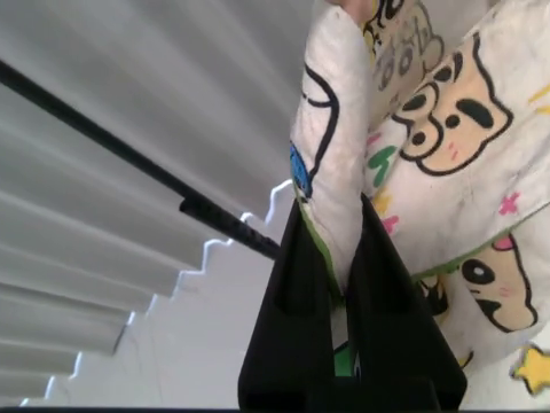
[INFO] the point at (x=152, y=301) camera depth: 1.66 meters
[INFO] the point at (x=246, y=108)–the point at (x=152, y=301) distance: 0.96 meters
[INFO] Euclidean distance the point at (x=262, y=110) to the point at (x=141, y=336): 1.10 meters
[INFO] distance from camera to the point at (x=262, y=110): 1.27 meters
[INFO] the point at (x=180, y=371) to the point at (x=139, y=361) dist: 0.25 meters
[INFO] closest between the point at (x=139, y=361) and the point at (x=246, y=108): The point at (x=246, y=108)
[INFO] depth difference (the point at (x=83, y=367) farther than the point at (x=180, y=371)): 0.31 meters
